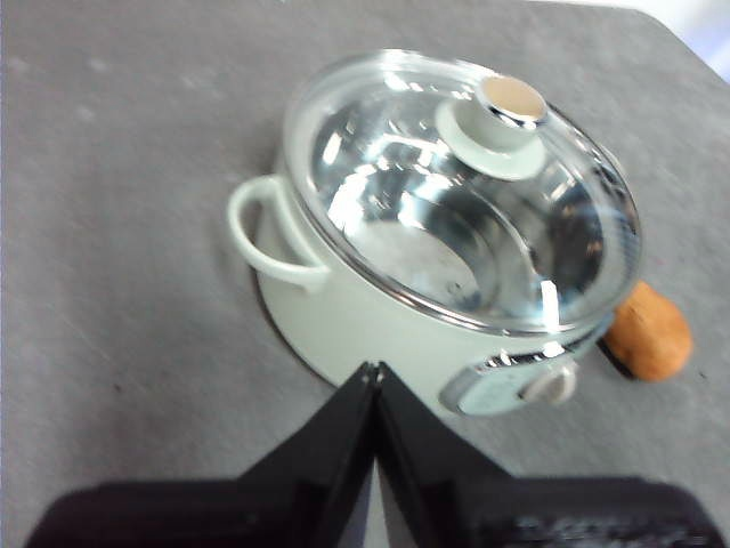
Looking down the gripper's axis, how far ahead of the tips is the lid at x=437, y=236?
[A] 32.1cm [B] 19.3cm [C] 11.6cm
A
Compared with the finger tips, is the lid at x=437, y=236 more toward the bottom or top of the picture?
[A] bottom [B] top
B
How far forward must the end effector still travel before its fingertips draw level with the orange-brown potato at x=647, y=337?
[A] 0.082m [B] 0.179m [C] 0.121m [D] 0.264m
D
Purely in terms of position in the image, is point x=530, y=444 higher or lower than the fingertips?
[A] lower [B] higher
A
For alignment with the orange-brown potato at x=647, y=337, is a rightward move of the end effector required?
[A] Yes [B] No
A
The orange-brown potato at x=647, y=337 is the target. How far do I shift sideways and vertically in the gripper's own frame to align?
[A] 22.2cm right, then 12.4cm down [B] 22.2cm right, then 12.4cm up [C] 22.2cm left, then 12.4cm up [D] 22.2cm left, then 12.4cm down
A
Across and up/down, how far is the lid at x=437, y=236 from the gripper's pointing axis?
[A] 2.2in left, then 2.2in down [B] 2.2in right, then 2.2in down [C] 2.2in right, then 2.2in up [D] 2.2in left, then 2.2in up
B
